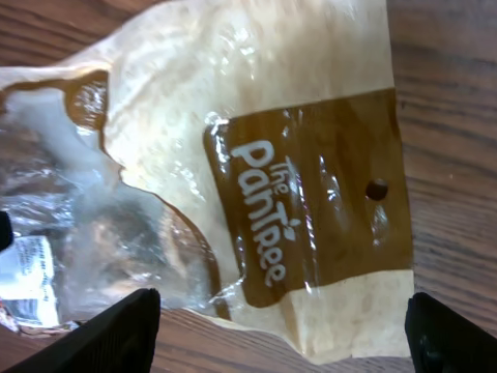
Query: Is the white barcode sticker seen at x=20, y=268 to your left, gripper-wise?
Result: Yes.
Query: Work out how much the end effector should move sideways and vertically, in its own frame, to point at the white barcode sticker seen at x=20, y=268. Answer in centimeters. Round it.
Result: It's 12 cm to the left and 3 cm down.
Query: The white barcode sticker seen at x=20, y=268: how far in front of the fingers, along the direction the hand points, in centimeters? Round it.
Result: Still 5 cm.
